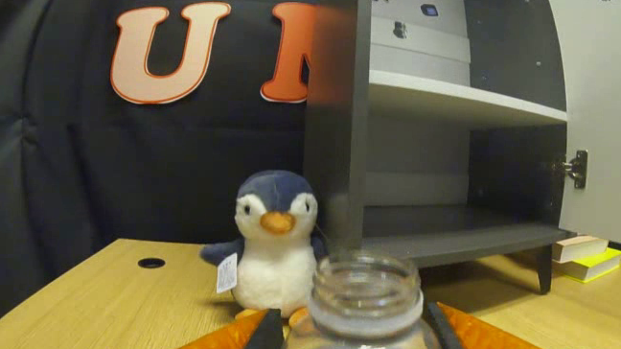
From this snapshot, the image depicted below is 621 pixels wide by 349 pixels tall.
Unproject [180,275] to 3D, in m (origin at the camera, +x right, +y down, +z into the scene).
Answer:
(-0.241, 0.205, 0.495)

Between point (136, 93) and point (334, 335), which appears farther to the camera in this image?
point (136, 93)

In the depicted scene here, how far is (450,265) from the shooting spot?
0.55 metres

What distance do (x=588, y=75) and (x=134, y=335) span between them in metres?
0.74

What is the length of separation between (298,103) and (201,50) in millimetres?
287

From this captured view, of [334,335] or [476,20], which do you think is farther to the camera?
[476,20]

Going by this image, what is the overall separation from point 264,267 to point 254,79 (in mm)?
509

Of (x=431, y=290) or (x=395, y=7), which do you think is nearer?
(x=431, y=290)

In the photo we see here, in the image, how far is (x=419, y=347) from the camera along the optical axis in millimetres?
89

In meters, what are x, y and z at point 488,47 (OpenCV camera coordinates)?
(0.372, -0.314, 0.523)

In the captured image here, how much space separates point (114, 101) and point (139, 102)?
3.13 inches

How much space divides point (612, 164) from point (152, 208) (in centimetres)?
88.9

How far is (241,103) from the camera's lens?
2.232 ft

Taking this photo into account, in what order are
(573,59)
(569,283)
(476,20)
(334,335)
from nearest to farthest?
(334,335), (573,59), (569,283), (476,20)

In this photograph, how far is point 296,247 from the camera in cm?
35.9

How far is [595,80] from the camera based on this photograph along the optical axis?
10.68 inches

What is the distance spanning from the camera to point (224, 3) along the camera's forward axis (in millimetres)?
660

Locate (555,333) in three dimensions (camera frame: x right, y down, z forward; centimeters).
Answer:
(31.5, 24.5, 25.5)

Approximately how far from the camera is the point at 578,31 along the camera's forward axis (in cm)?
28.3

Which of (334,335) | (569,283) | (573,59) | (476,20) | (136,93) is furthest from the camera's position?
(136,93)

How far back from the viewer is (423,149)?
1.870 feet

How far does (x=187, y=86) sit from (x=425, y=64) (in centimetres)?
54.0

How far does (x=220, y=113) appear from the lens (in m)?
0.68
